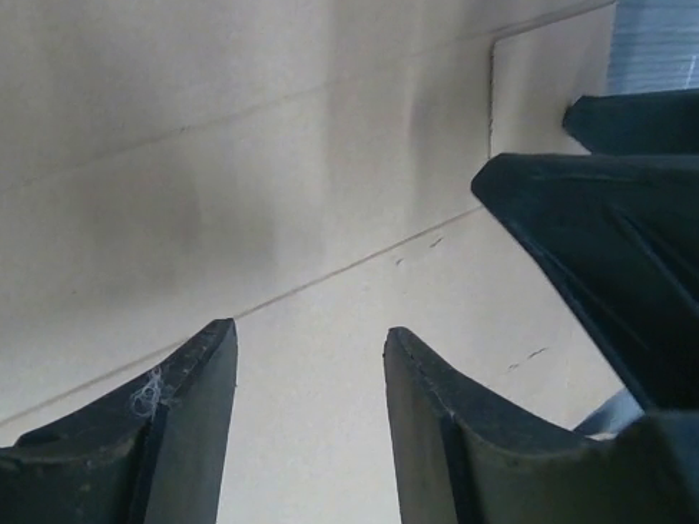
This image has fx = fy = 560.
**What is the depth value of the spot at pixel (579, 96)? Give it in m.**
0.214 m

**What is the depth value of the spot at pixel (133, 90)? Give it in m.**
0.131 m

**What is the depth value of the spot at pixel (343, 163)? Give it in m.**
0.172 m

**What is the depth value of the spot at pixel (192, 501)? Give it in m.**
0.099 m

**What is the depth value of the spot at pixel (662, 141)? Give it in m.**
0.196 m

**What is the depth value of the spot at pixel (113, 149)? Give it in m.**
0.134 m

